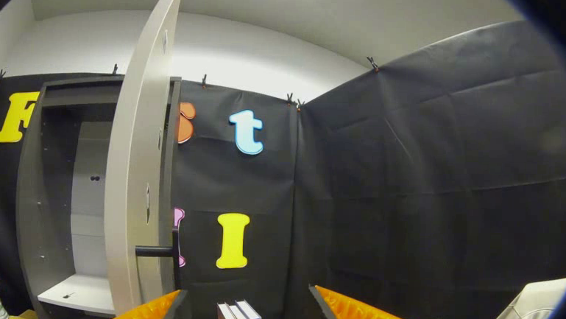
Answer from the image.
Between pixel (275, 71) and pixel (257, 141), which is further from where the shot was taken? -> pixel (275, 71)
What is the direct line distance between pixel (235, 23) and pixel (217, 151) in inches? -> 54.3
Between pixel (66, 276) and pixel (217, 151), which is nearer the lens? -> pixel (66, 276)
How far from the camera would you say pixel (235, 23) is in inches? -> 66.2
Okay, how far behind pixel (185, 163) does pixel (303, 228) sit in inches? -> 6.1
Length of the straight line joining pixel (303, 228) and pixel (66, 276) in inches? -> 42.6
